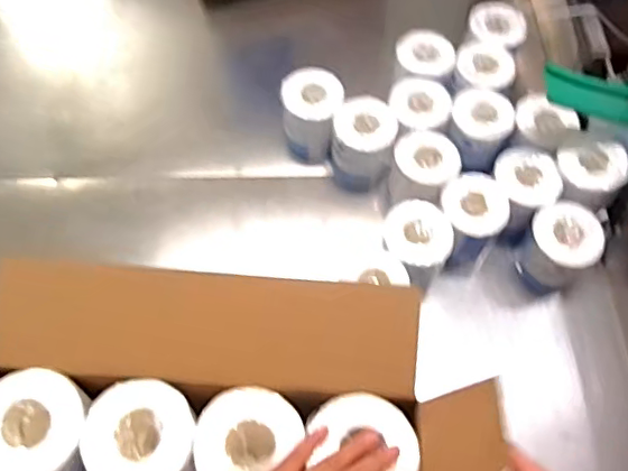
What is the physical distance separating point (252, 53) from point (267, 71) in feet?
0.156

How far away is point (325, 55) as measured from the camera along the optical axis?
1.340 meters

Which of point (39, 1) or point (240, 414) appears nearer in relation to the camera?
point (240, 414)

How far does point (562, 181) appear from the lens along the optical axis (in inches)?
37.40

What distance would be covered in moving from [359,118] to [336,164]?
0.100 metres

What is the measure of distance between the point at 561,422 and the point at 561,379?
61 mm

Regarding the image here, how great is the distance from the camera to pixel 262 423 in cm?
56.7

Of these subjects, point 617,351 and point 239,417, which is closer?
point 239,417

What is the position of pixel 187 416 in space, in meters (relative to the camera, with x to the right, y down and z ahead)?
(-0.114, 0.163, 0.565)

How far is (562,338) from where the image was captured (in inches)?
37.78

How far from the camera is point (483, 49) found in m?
1.085

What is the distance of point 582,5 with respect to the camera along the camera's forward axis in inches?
43.45

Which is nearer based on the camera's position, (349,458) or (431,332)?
(349,458)

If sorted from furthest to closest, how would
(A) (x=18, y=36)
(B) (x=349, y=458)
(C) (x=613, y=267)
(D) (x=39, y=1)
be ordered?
(D) (x=39, y=1) > (A) (x=18, y=36) > (C) (x=613, y=267) > (B) (x=349, y=458)

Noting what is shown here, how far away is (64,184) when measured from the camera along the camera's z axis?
3.575 feet

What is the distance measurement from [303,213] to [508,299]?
0.370m

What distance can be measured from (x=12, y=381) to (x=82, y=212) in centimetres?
54.4

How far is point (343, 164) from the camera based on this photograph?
105.1 cm

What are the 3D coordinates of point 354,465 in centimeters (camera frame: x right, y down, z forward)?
(3.4, 19.4, 52.8)

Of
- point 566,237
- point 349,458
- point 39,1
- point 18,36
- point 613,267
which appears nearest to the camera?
point 349,458

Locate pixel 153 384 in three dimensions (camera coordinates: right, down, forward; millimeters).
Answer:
(-149, 138, 581)

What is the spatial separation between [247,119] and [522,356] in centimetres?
74.8

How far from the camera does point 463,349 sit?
3.206 feet
